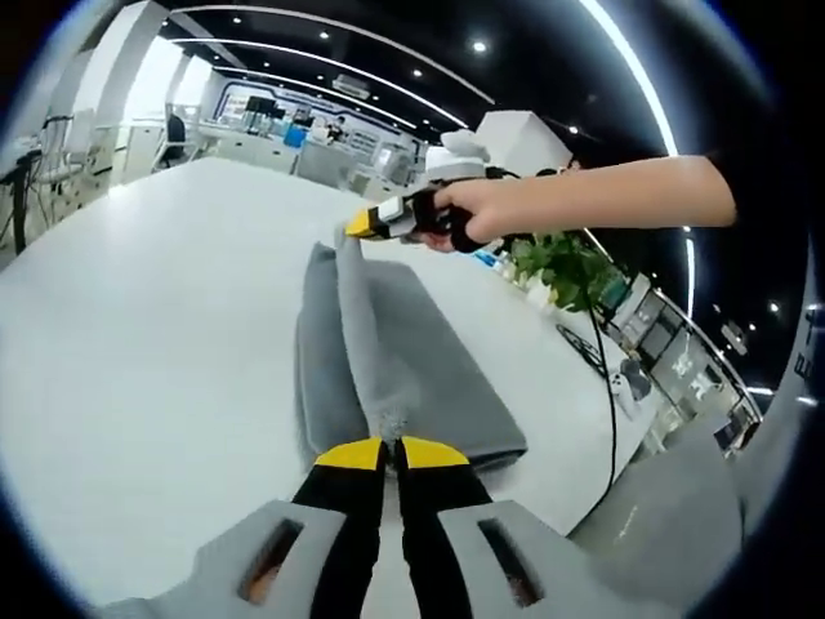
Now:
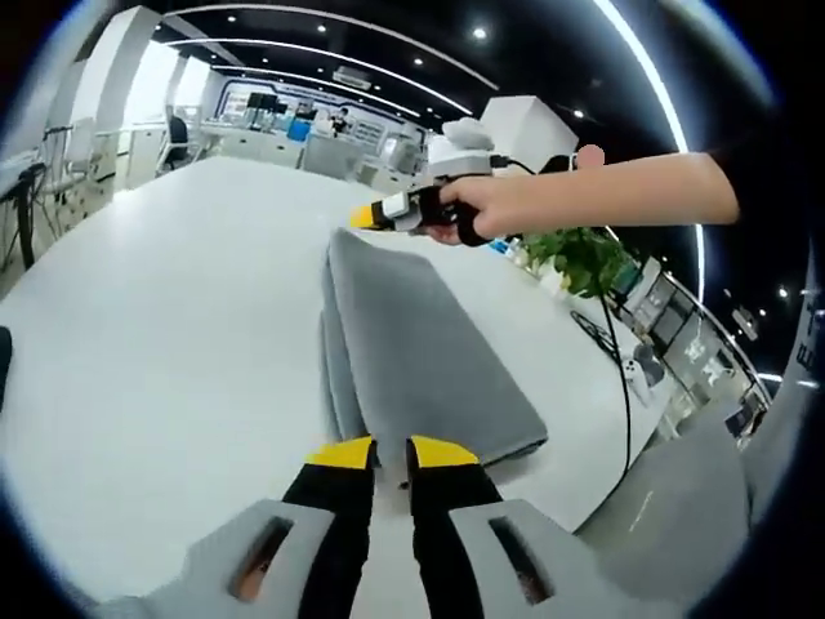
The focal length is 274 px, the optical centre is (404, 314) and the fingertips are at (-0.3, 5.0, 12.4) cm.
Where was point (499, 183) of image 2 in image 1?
[494, 186]
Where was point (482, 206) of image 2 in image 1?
[476, 210]
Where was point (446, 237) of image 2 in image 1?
[440, 245]
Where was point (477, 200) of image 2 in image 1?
[471, 204]
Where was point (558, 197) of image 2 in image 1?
[554, 199]
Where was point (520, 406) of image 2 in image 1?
[499, 417]
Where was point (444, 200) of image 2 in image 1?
[438, 204]
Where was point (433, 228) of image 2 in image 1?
[427, 235]
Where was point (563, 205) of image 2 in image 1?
[559, 206]
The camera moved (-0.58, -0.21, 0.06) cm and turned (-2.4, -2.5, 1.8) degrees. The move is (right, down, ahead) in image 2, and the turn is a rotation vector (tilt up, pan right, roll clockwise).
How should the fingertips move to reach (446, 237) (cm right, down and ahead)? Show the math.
Match in image 1: (440, 245)
Lens distortion: small
Corrected for the turn = (440, 245) rotated by (2.4, 2.5, -1.8) degrees = (450, 231)
Shift in y = 231 - 237 = -6 px, too small to triangulate
Estimated depth ≈ 30.5 cm
Right of the camera ≈ 4.9 cm
Down from the camera ≈ -8.8 cm
Offset = (right, down, depth) - fingertips = (4.9, -8.8, 30.5) - (-0.3, 5.0, 12.4) = (5.2, -13.8, 18.1) cm
Between the fingers? no
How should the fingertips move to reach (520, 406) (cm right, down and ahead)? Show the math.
Match in image 1: (499, 417)
Lens distortion: small
Corrected for the turn = (499, 417) rotated by (2.4, 2.5, -1.8) degrees = (514, 402)
Shift in x = 514 - 520 = -6 px, too small to triangulate
Estimated depth ≈ 22.9 cm
Right of the camera ≈ 10.8 cm
Down from the camera ≈ 8.6 cm
Offset = (right, down, depth) - fingertips = (10.8, 8.6, 22.9) - (-0.3, 5.0, 12.4) = (11.1, 3.6, 10.5) cm
Between the fingers? no
